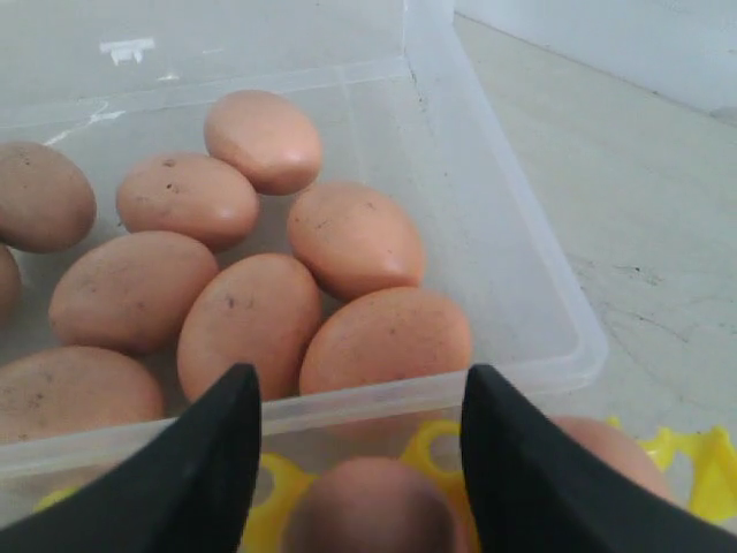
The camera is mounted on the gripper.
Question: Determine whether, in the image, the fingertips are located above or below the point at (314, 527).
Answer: Above.

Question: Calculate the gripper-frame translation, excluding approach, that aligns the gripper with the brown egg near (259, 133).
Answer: 1.7 inches to the left, 1.4 inches up.

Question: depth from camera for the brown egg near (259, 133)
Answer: Approx. 9.4 inches.

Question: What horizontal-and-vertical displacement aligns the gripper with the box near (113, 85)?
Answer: 5.5 inches to the left, 1.9 inches up.

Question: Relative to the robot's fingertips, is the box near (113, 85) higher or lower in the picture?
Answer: Higher.

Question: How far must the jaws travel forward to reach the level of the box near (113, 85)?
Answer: Approx. 9.2 inches.

